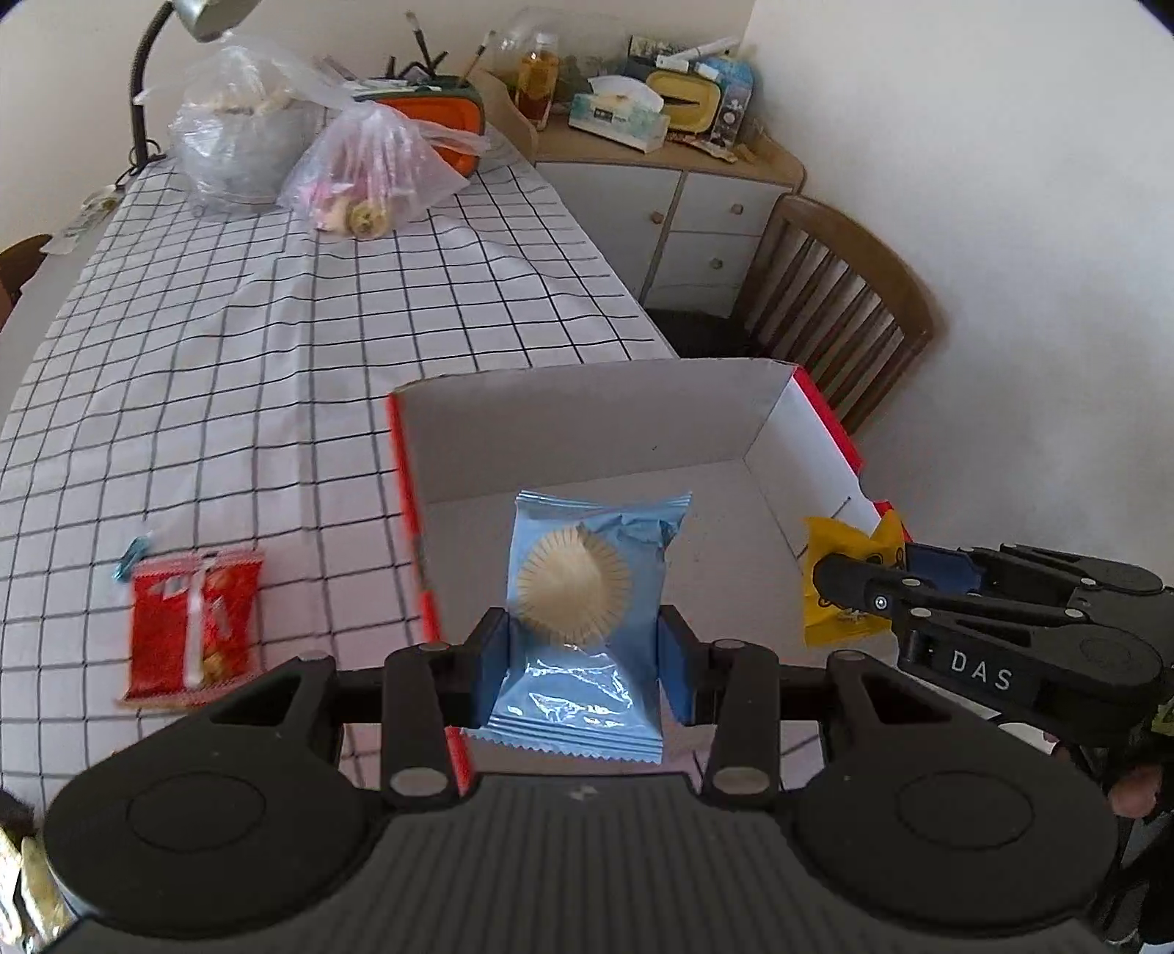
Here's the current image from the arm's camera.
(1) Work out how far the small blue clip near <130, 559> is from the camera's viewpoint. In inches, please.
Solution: 11.0
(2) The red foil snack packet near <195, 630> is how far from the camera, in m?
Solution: 0.247
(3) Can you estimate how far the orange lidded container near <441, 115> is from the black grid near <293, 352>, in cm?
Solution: 36.8
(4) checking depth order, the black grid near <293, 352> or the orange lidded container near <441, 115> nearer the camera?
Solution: black grid
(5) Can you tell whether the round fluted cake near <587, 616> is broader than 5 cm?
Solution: no
